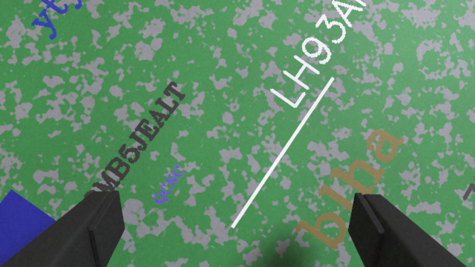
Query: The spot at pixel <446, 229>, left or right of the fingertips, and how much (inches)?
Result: Estimate: 3.0 in right.
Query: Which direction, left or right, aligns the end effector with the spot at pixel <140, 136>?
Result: left
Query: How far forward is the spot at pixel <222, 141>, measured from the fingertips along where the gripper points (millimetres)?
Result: That'd be 24 mm.
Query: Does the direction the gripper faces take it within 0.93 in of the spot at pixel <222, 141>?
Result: Yes.
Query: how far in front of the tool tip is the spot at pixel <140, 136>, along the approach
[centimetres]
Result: Roughly 2.2 cm.
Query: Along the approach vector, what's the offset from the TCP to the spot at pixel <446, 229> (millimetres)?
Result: Approximately 14 mm.
